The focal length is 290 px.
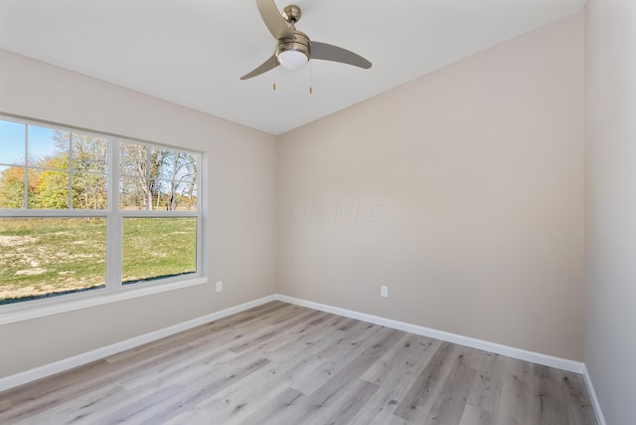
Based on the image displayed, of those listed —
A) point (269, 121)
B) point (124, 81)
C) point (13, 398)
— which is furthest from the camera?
point (269, 121)

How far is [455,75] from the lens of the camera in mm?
2912

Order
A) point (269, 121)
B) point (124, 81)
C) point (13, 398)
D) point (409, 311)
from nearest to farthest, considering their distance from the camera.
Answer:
point (13, 398) < point (124, 81) < point (409, 311) < point (269, 121)

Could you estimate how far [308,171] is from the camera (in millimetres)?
4020

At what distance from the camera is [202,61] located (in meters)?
2.45

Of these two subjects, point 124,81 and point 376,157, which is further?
point 376,157

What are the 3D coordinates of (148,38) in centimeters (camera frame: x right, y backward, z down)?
(-124, -211, -127)

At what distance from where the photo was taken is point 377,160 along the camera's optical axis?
3.42 meters

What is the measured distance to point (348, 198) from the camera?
3.64m

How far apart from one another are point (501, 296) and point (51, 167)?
409 cm

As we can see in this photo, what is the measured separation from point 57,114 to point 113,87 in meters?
0.52

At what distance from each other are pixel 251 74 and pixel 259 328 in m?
2.59

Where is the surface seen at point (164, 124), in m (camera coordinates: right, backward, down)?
(-1.60, -3.01, -0.91)

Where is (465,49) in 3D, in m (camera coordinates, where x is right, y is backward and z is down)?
(1.39, -2.71, -1.53)

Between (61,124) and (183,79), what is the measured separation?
1059mm

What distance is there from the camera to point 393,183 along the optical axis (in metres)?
3.30

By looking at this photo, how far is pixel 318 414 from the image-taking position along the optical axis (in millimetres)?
1887

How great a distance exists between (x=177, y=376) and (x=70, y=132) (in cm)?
225

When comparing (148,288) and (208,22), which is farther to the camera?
(148,288)

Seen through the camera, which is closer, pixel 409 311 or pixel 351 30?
pixel 351 30

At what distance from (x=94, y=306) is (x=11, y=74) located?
190 cm

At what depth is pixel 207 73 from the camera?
2.62m

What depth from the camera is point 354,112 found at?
141 inches
